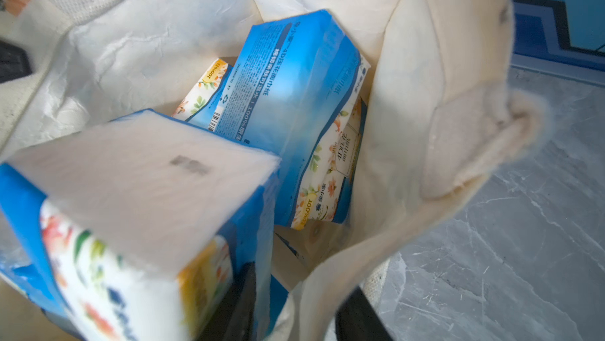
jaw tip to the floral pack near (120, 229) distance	66 mm
